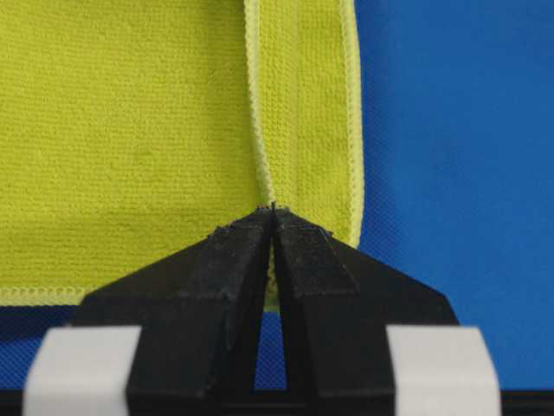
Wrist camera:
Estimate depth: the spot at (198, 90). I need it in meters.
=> 0.193
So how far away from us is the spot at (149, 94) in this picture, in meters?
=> 0.193
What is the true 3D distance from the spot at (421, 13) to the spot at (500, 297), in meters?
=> 0.109
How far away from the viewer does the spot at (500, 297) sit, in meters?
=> 0.192
